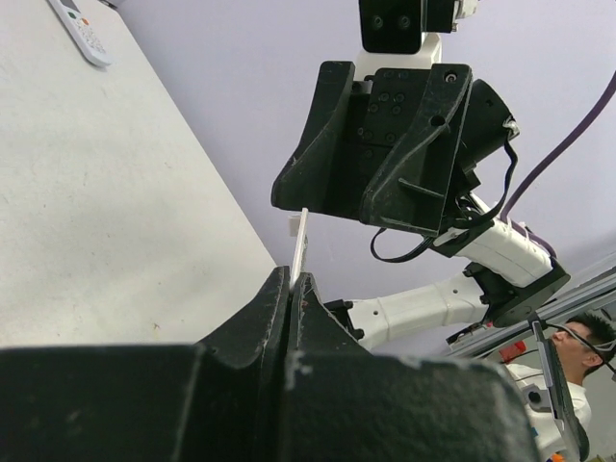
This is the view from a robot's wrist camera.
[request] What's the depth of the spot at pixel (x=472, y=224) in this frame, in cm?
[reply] Approx. 35.3cm
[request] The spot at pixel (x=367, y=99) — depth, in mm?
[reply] Approx. 247mm
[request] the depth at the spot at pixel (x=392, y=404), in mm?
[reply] Approx. 30mm
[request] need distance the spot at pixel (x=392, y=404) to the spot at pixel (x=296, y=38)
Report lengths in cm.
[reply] Approx. 83.9cm
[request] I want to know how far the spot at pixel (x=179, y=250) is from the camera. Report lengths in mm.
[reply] Approx. 533mm
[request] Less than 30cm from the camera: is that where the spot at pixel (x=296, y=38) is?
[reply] No
